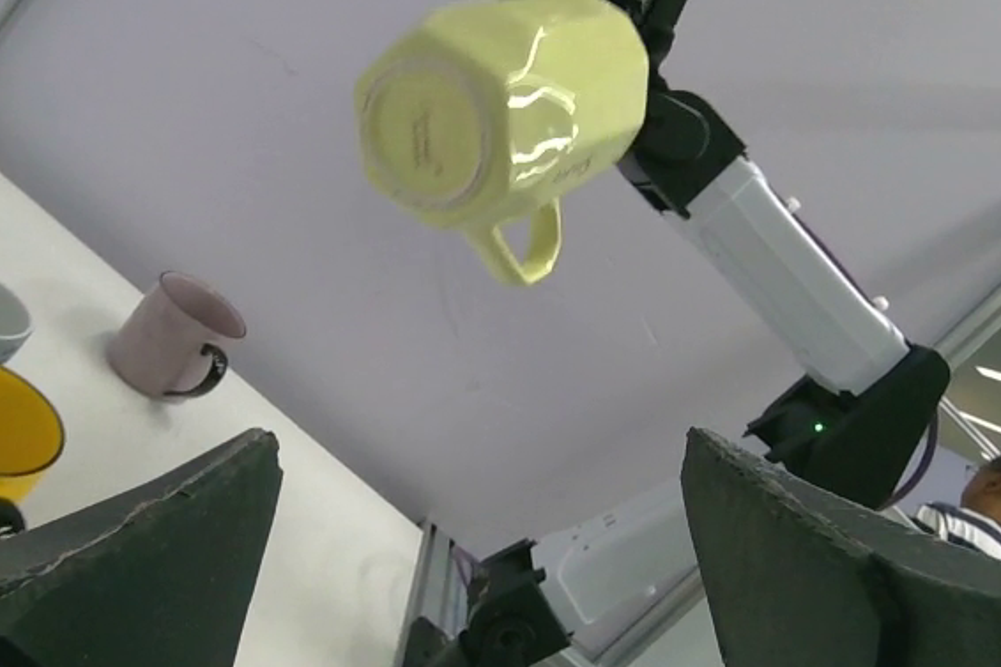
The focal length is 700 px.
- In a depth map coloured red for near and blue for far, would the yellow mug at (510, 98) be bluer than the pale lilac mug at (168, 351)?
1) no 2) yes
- 1) no
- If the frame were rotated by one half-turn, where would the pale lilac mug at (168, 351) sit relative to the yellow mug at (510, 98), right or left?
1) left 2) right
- 2) right
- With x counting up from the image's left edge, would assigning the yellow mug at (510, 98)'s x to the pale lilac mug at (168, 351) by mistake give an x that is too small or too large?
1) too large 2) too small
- 1) too large
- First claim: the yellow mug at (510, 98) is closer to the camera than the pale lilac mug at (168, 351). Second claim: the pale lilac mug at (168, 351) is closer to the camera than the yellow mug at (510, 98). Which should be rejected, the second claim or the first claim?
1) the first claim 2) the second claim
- 2) the second claim
